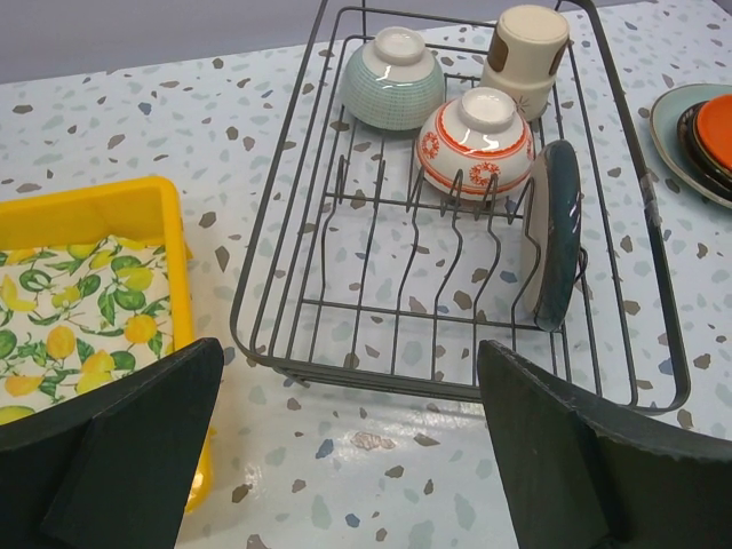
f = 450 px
| fingertip-to-red-patterned white bowl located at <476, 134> lateral offset | Right: 98 mm. |
| the dish rack located at <378, 277> horizontal offset from tool tip | Right: 13 mm. |
| the red-patterned white bowl forward offset from the jaw tips along the gripper's axis | 262 mm. |
